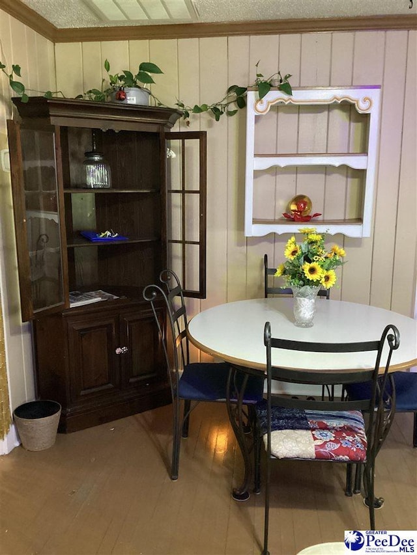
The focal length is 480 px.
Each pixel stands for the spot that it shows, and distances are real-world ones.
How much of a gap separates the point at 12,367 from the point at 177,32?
7.38 feet

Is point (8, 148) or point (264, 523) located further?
point (8, 148)

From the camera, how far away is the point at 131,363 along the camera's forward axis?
9.75 ft

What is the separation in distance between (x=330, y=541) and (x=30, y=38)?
3.01 m

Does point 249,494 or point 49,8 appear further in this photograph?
point 49,8

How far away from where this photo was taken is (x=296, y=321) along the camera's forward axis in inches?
93.9

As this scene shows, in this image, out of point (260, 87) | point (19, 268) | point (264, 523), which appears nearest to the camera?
point (264, 523)

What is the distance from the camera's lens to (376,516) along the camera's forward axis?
2068 mm

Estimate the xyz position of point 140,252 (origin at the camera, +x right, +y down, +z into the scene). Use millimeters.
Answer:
(-454, -165, 3176)

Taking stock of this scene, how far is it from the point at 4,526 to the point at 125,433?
85 cm

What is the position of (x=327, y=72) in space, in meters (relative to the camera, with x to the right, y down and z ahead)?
(0.74, -1.27, 2.95)

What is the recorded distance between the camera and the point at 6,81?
2500 millimetres

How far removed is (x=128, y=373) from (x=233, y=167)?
149cm

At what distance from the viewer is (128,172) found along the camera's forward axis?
3.12m

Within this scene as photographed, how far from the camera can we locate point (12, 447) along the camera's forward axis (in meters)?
2.61

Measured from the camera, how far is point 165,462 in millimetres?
2484

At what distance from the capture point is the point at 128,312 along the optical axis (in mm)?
2889

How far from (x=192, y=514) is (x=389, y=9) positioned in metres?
2.88

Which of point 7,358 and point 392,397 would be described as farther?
point 7,358

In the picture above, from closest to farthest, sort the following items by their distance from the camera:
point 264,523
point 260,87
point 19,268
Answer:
point 264,523 → point 19,268 → point 260,87

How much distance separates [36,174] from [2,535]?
170 cm

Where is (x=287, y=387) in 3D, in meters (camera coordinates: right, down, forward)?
(0.52, 0.73, 3.14)

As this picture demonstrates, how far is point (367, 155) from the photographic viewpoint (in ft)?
9.32
